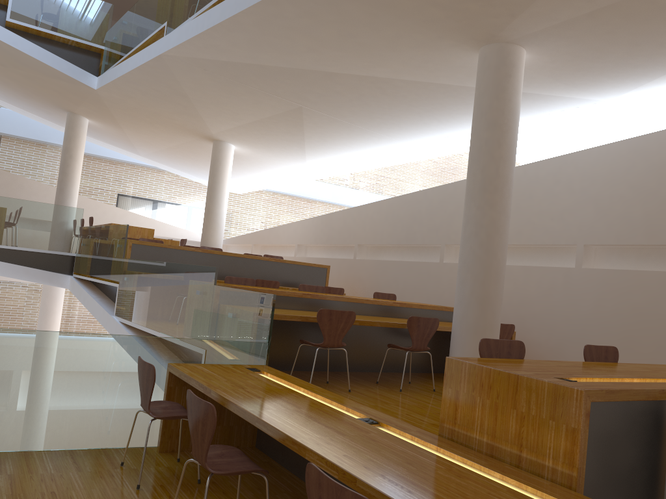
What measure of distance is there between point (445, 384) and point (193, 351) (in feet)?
6.79

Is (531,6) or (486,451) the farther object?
(531,6)

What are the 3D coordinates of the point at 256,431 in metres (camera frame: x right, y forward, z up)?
(-0.57, 4.33, -1.37)

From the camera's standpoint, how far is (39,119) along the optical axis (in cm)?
1358

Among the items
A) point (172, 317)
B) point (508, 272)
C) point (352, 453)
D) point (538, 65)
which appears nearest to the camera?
point (352, 453)

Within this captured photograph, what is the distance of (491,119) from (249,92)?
157 inches

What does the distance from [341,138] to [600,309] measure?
4.94 metres

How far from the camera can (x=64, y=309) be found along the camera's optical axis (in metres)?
13.9

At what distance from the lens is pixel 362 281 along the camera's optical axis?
983cm

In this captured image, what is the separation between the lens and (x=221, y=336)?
509cm

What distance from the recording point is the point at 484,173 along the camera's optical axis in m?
5.21

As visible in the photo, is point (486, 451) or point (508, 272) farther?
point (508, 272)

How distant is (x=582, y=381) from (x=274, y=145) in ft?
29.1

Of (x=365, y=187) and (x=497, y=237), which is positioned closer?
(x=497, y=237)

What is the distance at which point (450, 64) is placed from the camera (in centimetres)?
600

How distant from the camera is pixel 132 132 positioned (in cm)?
1235

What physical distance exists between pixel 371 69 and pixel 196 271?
3.01 metres

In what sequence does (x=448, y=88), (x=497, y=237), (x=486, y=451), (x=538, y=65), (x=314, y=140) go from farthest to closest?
(x=314, y=140)
(x=448, y=88)
(x=538, y=65)
(x=497, y=237)
(x=486, y=451)

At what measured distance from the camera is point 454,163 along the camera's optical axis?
845 centimetres

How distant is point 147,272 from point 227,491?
392 cm

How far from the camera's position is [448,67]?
20.0 ft

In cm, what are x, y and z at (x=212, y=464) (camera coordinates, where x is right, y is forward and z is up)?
(-57, 271, -101)

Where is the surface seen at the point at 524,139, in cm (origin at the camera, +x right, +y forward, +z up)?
(246, 742, 142)
